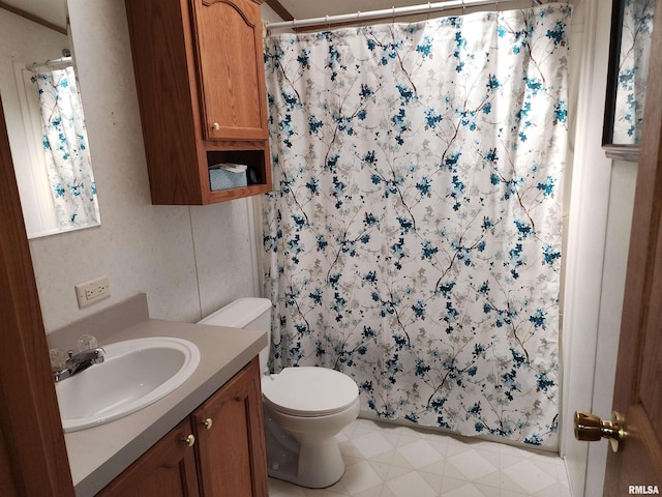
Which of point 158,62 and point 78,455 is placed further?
point 158,62

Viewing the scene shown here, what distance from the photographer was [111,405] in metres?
1.31

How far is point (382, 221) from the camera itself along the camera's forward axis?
216 cm

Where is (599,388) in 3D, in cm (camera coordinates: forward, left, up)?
(134, -83, -43)

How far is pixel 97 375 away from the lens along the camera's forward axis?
1.29 meters

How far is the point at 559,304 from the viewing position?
199 centimetres

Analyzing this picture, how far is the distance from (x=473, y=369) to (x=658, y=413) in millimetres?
1685

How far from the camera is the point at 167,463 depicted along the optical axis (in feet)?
3.47

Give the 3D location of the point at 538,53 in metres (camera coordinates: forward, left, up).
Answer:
(1.81, -0.87, 0.81)

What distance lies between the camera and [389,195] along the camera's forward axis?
6.95 ft

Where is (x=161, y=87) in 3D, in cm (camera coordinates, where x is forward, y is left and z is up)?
(153, 60, 57)

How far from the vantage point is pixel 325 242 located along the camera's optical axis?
90.1 inches

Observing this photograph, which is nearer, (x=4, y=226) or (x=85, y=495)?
(x=4, y=226)

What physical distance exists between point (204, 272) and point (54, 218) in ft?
2.38

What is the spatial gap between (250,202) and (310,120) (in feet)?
1.74

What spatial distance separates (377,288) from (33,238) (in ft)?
4.92

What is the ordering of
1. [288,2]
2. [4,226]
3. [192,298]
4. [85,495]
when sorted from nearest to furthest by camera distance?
[4,226], [85,495], [192,298], [288,2]

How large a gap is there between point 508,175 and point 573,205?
0.30m

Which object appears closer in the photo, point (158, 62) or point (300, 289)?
point (158, 62)

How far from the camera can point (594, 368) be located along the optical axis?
142cm

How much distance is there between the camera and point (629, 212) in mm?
1097

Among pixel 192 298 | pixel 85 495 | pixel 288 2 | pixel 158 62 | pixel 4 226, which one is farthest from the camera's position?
pixel 288 2

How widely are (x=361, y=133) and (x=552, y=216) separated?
0.95m
